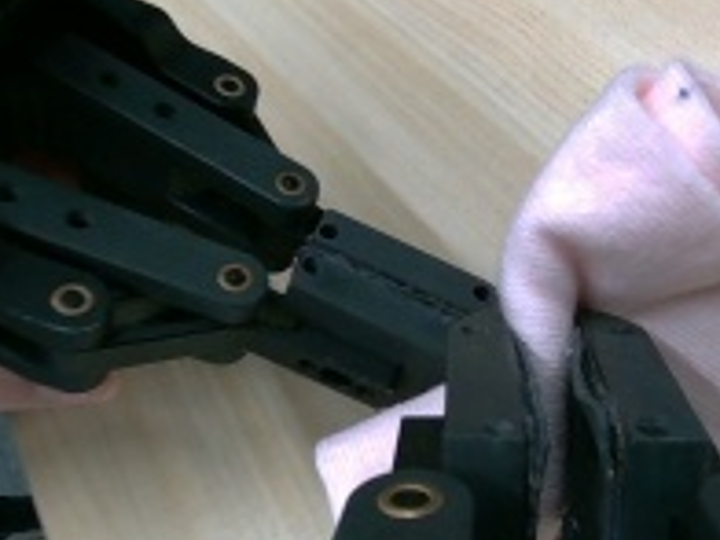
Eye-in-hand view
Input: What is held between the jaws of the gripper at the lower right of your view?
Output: Pink fabric.
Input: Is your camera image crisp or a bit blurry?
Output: A bit blurry.
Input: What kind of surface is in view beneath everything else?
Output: A light wood-grain tabletop.
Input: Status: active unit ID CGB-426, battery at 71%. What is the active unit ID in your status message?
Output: The active unit ID is CGB-426.
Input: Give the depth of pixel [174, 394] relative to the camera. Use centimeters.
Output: The camera is 18.3 cm from pixel [174, 394].
